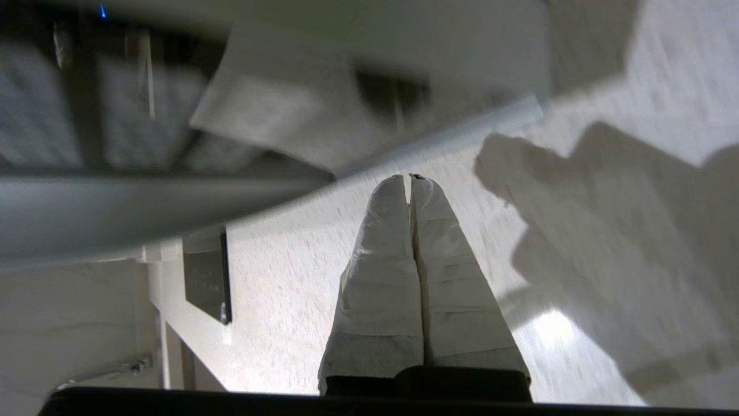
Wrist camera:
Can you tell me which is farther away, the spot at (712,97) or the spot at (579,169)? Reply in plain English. The spot at (579,169) is the farther one.
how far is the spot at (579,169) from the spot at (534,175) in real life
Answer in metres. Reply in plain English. roughly 0.016 m
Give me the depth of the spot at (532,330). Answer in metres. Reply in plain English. About 0.144 m.
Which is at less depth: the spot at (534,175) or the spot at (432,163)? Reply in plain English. The spot at (534,175) is closest.
